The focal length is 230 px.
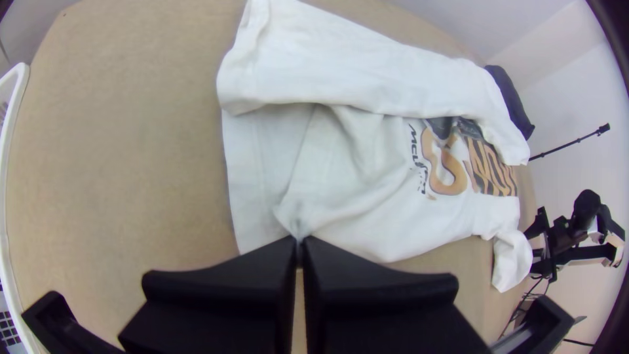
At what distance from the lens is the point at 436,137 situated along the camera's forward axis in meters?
0.25

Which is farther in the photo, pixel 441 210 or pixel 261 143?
pixel 441 210

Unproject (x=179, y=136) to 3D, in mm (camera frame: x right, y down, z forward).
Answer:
(-91, -34, 154)

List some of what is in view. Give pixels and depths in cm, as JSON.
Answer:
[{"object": "t-shirt", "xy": [354, 164], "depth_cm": 18.5}]

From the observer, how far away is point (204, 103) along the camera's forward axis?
6.54 inches

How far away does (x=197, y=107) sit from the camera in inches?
6.44

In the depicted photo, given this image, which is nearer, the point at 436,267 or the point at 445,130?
the point at 436,267

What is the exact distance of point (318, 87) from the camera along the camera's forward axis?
0.17 meters

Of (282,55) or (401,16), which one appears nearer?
(282,55)

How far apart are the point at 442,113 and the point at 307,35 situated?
0.19m

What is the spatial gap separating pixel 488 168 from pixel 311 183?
0.34 metres

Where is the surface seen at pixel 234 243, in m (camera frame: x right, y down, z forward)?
(-0.045, 0.044, 0.151)

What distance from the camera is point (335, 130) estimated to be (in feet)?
0.61

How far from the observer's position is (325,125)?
0.18 metres

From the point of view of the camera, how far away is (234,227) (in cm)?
15.3

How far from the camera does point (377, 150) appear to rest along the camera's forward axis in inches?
7.65

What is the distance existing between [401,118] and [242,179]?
17.0cm

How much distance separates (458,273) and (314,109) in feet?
0.88
